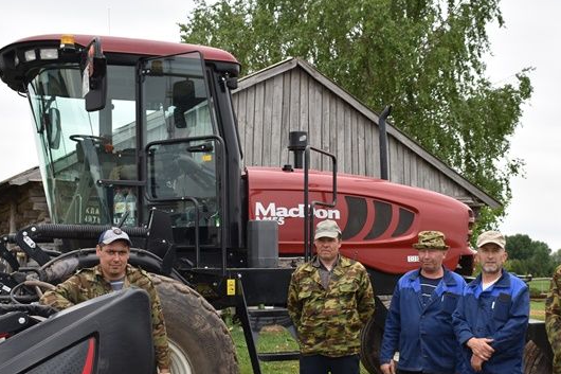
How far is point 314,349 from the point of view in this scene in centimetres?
522

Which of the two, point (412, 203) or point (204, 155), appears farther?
point (412, 203)

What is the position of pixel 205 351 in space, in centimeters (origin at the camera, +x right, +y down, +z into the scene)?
(-49, 107, 531)

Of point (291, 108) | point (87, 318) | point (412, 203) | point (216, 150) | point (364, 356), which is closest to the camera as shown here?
point (87, 318)

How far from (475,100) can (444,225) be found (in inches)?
685

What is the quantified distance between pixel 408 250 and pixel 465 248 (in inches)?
26.2

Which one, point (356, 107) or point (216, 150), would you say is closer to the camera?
point (216, 150)

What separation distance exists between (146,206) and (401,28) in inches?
723

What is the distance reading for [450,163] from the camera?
24.1 metres

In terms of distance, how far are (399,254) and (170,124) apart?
246cm

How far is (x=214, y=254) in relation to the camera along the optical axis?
6.34 metres

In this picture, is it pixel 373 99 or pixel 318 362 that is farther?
pixel 373 99

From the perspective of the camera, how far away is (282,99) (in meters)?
15.8

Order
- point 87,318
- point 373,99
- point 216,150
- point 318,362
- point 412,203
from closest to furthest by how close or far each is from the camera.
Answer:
point 87,318 < point 318,362 < point 216,150 < point 412,203 < point 373,99

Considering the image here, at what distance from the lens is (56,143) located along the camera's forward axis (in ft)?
20.0

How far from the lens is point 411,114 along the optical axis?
2411 cm

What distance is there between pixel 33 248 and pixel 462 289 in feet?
9.21

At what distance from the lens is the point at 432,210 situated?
24.6 ft

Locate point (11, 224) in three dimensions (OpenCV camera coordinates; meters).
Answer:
(-5.03, 0.70, 15.44)

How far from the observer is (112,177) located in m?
5.97

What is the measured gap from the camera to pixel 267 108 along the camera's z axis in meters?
15.6

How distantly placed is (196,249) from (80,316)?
8.22 feet

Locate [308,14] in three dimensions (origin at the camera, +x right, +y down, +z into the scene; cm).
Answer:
(82, -501, 2385)
